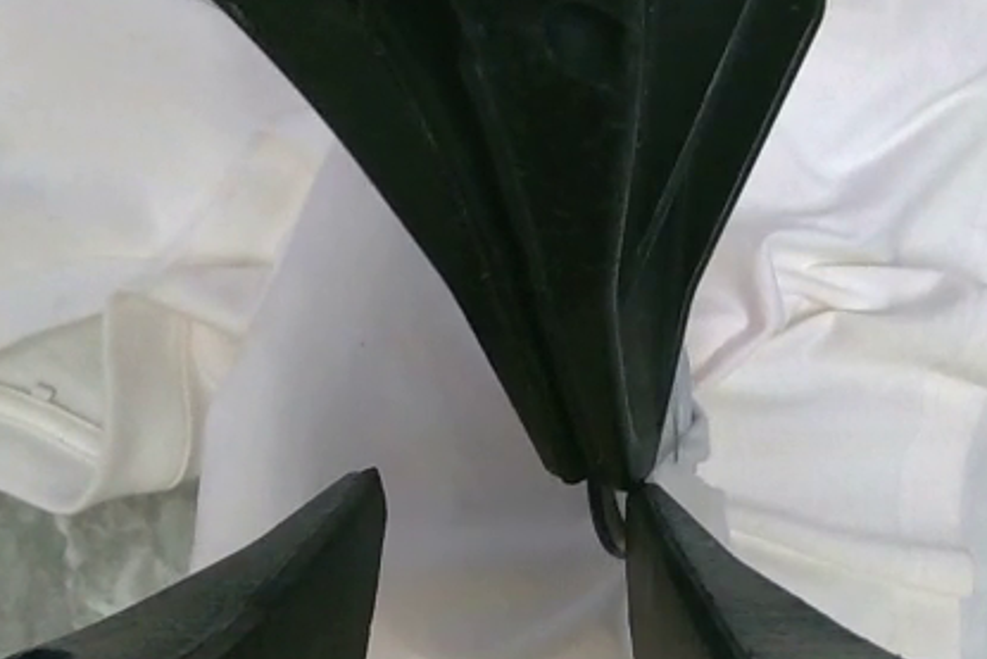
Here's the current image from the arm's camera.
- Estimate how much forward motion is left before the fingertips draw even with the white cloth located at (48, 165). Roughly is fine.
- 14 centimeters.
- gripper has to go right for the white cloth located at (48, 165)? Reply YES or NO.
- NO.
